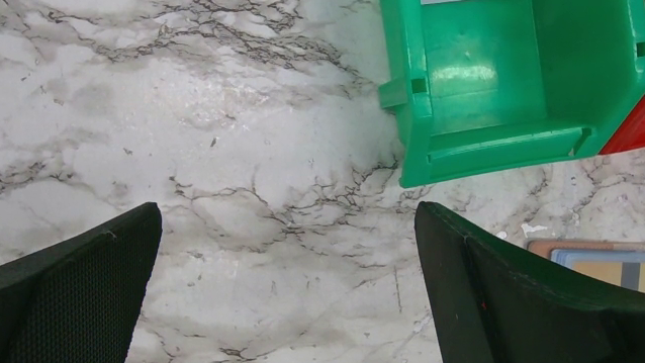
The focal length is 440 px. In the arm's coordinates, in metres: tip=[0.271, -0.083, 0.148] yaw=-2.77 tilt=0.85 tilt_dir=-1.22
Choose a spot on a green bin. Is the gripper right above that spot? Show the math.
Green bin: at (515, 88)
Spot straight below the gripper: (290, 180)
Error right in the picture ≈ 0.148 m
Error up in the picture ≈ 0.059 m
Picture right, in the arm's axes = (cos(yaw), sin(yaw)) = (cos(-2.77), sin(-2.77)) = (-0.932, -0.363)
Picture up, in the arm's axes = (-sin(yaw), cos(yaw)) = (0.363, -0.932)
Move = error right · picture right + error up · picture up = 0.148 · (-0.932, -0.363) + 0.059 · (0.363, -0.932) = (-0.117, -0.109) m
Target = tip + move = (0.271, -0.083) + (-0.117, -0.109) = (0.154, -0.192) m
Length of the move = √((-0.117)² + (-0.109)²) = 0.160 m
Lined up (within 0.02 m)? 0.160 ≥ 0.02, so no
